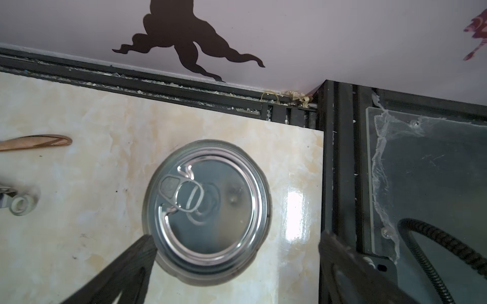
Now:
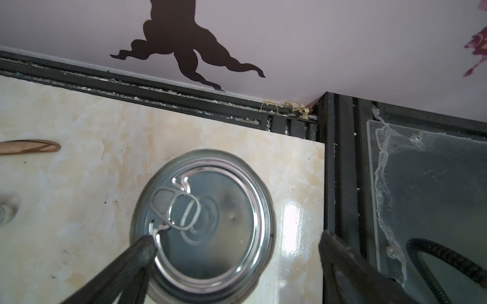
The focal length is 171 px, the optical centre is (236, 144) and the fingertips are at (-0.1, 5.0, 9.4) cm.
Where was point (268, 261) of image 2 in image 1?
[265, 238]
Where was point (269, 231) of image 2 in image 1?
[266, 212]
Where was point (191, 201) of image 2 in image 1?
[195, 186]
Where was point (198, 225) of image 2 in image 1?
[202, 208]
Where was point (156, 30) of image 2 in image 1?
[156, 23]
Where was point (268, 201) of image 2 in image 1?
[265, 186]
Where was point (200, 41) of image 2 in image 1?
[199, 33]
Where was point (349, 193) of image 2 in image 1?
[347, 179]
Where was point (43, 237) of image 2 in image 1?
[62, 223]
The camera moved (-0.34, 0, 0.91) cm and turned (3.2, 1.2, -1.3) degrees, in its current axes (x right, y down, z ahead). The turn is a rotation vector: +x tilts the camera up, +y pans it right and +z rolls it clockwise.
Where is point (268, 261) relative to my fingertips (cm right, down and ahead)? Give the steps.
In image 1: (265, 238)
Lens distortion: small
With the camera's turn undone = (265, 238) rotated by (-3.2, -1.2, 1.3) degrees = (260, 251)
Disparity in y = 251 − 261 = -10 px
Pixels from centre = 251 − 144 = 107 px
Depth = (focal length × move down − pixels from centre × move ahead) / disparity = (171 × 0 − 107 × 0.91) / (-10) = (0 − 97.37) / (-10) = -97.37 / (-10) = 9.7 cm
Right of the camera ≈ 1.9 cm
Down from the camera ≈ 6.3 cm
From the fingertips = (right, down, depth) − fingertips = (1.9, 6.3, 9.7) − (-0.1, 5.0, 9.4) = (2.0, 1.3, 0.3) cm
Between the fingers? maybe
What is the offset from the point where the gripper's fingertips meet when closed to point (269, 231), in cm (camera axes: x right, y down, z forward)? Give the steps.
In image 1: (266, 212)
Lens distortion: small
With the camera's turn undone = (266, 212) rotated by (-3.2, -1.2, 1.3) degrees = (261, 224)
Disparity in x = 261 − 269 = -8 px, too small to triangulate
Depth by eye ≈ 10.3 cm
Right of the camera ≈ 2.0 cm
Down from the camera ≈ 4.9 cm
From the fingertips = (right, down, depth) − fingertips = (2.0, 4.9, 10.3) − (-0.1, 5.0, 9.4) = (2.1, -0.1, 0.9) cm
Between the fingers? maybe
